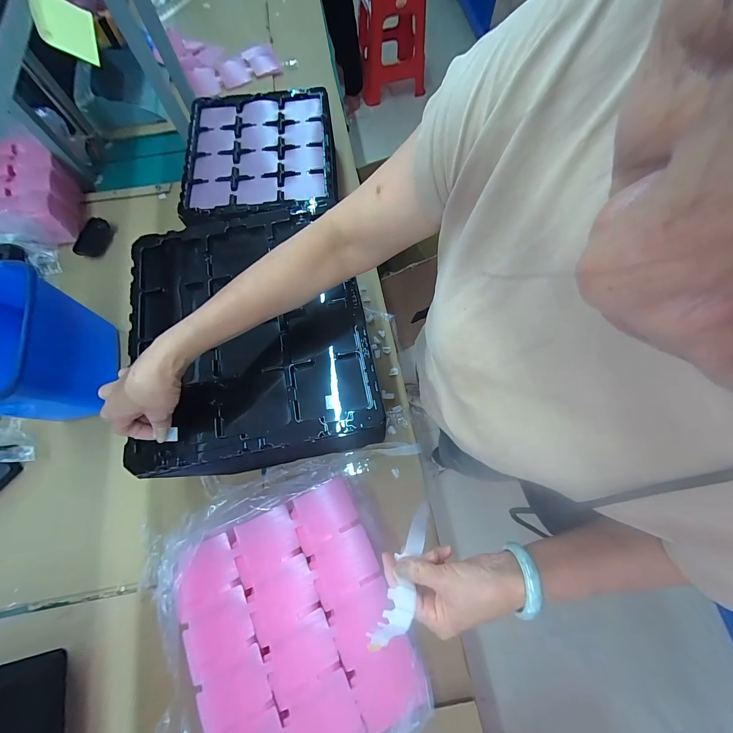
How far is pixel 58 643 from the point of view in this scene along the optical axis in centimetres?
55.7

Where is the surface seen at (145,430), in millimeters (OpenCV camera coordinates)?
(-273, 79, 388)

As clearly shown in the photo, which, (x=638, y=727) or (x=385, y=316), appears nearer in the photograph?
(x=385, y=316)

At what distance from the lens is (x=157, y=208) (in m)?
0.898

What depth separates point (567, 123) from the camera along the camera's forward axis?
18.5 centimetres

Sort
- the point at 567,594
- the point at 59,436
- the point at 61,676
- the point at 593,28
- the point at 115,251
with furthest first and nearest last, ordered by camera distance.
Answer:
the point at 115,251, the point at 59,436, the point at 61,676, the point at 567,594, the point at 593,28

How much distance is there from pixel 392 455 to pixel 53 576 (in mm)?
671

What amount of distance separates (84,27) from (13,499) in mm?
843

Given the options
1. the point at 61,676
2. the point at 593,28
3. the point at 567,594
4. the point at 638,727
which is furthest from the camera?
the point at 638,727

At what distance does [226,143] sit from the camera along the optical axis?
0.758m

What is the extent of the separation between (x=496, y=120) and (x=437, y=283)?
123mm

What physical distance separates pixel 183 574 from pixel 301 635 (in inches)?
7.99

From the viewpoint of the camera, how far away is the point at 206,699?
1.481 feet

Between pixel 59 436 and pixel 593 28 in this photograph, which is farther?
pixel 59 436

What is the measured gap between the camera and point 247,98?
0.776 metres

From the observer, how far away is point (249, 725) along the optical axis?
0.439 metres

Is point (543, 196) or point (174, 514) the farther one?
point (174, 514)

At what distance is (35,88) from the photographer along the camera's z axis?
2.666ft

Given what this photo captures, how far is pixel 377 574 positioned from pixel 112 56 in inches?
65.78

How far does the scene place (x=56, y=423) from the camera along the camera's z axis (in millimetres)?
680

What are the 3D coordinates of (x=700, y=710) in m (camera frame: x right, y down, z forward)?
(1.233, 1.271, 1.160)

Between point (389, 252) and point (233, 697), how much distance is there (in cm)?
64.9

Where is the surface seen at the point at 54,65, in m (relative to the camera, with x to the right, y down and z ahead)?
(-0.814, -0.783, 0.818)
